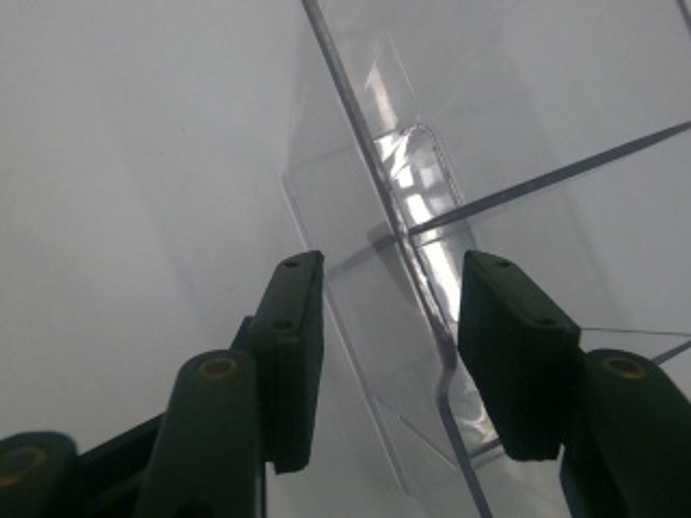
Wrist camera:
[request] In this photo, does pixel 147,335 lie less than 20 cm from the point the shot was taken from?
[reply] yes
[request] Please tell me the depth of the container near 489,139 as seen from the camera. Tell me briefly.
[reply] It's about 18.7 cm away.
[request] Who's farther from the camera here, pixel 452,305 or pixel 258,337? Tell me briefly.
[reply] It would be pixel 452,305.
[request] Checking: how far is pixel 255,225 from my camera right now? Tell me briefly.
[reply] It's about 16.6 cm away.
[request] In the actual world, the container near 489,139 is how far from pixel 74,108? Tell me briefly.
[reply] That's roughly 15.2 cm.
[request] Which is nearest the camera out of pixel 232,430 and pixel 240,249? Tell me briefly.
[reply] Pixel 232,430, I think.
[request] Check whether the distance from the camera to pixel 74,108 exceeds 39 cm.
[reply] no
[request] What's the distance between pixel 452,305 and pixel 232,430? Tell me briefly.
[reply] My estimate is 13.3 cm.
